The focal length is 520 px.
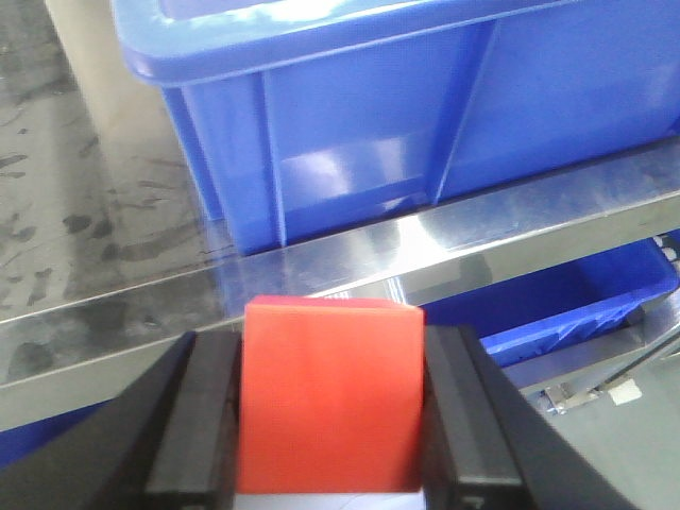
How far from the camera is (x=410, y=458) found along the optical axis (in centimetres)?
9.7

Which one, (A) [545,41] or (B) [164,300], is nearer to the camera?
(A) [545,41]

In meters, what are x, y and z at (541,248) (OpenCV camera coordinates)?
(0.137, 0.009, 0.331)

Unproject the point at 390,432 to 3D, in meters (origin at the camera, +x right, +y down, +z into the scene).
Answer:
(0.012, 0.037, 0.097)

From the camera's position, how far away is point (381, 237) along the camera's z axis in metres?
0.312

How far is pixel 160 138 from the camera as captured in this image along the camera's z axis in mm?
374

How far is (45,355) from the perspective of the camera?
0.268 metres

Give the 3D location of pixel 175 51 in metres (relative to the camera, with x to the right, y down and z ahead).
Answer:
(-0.052, -0.063, 0.182)

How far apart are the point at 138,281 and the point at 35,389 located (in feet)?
0.248

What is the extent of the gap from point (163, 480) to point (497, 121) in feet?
0.848

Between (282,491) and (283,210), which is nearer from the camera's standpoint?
(282,491)

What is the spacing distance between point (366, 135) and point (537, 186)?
0.137 meters

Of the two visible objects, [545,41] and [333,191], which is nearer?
[545,41]

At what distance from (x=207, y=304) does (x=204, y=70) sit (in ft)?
0.451

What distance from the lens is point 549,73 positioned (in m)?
0.266

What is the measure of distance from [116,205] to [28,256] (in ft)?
0.193

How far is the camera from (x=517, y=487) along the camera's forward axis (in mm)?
70

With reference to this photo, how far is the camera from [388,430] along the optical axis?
3.82 inches

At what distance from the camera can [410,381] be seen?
3.82 inches

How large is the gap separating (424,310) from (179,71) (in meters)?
0.696

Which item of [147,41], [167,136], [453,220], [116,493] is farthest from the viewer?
[167,136]

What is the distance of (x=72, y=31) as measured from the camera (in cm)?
44.1

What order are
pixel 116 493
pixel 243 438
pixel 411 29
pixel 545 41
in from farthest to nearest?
pixel 545 41
pixel 411 29
pixel 243 438
pixel 116 493
